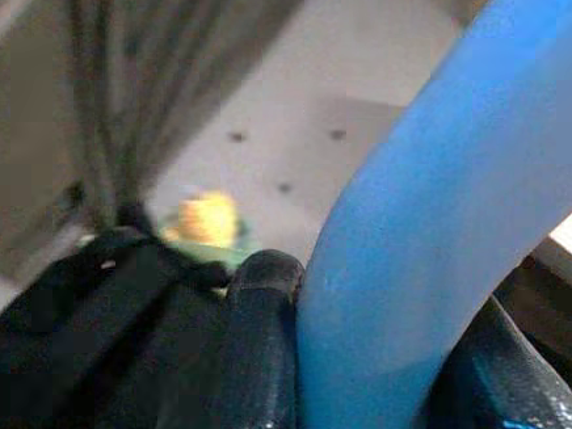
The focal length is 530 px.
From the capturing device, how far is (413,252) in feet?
0.20

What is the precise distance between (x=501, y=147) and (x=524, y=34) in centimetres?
1.3

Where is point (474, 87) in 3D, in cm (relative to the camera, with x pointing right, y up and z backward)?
(2.1, 1.4, -5.8)

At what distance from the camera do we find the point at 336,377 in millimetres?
66

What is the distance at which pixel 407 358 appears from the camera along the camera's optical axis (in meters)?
0.06

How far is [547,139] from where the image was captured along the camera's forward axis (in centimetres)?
5.7

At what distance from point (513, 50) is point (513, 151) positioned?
1.1 cm

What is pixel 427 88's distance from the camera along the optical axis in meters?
0.06

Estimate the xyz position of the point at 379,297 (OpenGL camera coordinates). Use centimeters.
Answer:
(1.1, -1.0, -6.1)

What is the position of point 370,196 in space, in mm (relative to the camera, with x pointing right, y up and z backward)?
(10, 2, -62)

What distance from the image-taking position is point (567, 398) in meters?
0.06

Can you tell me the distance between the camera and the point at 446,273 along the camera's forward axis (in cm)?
6.0

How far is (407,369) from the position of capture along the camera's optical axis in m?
0.06

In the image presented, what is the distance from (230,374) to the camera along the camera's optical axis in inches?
2.35
